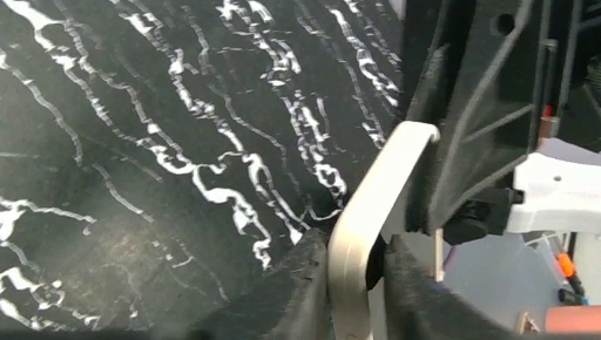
From where this photo was taken, how far away is the point at (74, 131)?

Approximately 0.344 m.

What depth would a depth sensor at the camera report for the point at (528, 203)?

Approximately 0.421 m.

Depth of the point at (133, 136) from the viewer?

Approximately 0.370 m.

So which is further, the point at (93, 266) or the point at (187, 217)?

The point at (187, 217).

i need the depth for the point at (164, 162)

Approximately 0.382 m.

depth of the point at (100, 53)

Approximately 0.368 m.

Based on this photo, what's the distance between the point at (133, 136) and the point at (74, 131)?

Approximately 0.038 m.

